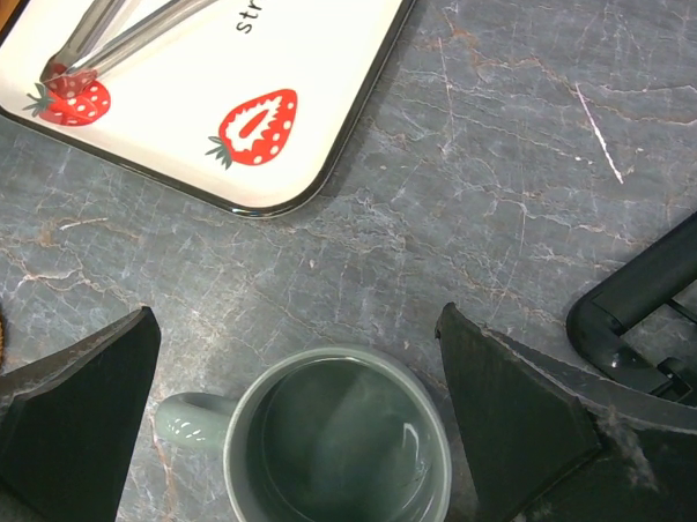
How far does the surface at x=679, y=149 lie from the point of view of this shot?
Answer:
The distance between the lens and the surface at x=679, y=149 is 0.308m.
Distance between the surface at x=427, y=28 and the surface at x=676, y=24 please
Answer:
In the real scene, the surface at x=427, y=28 and the surface at x=676, y=24 are separated by 0.151m, point to point.
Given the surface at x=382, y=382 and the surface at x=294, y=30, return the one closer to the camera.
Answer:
Of the surface at x=382, y=382 and the surface at x=294, y=30, nearest the camera position is the surface at x=382, y=382.
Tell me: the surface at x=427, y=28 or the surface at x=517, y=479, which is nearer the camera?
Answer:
Looking at the surface at x=427, y=28 and the surface at x=517, y=479, the camera sits closer to the surface at x=517, y=479.
